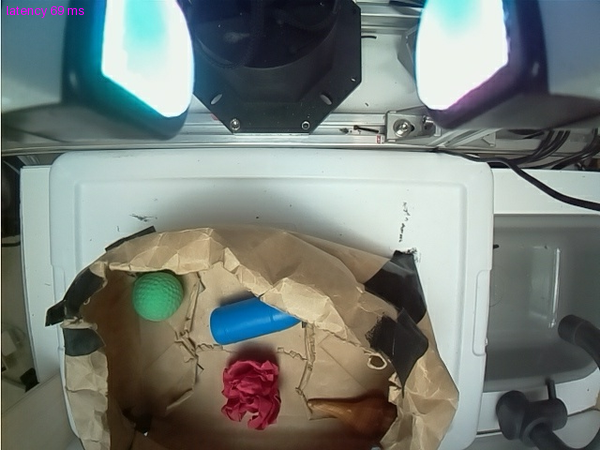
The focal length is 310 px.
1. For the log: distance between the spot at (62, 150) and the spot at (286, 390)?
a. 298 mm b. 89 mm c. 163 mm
a
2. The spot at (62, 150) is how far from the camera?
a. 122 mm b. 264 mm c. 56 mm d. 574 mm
b
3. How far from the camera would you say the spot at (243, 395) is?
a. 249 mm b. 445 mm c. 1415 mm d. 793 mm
a
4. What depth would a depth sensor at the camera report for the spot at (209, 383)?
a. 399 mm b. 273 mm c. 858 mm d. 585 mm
b
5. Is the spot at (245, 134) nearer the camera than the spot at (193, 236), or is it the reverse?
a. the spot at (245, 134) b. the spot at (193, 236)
b
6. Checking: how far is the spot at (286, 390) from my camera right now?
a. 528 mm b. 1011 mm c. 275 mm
c
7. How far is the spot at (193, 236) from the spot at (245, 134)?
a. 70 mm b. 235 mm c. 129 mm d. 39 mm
c
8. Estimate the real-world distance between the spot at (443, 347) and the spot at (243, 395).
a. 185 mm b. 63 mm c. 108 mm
a
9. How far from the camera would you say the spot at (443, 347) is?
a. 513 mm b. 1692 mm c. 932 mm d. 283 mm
d
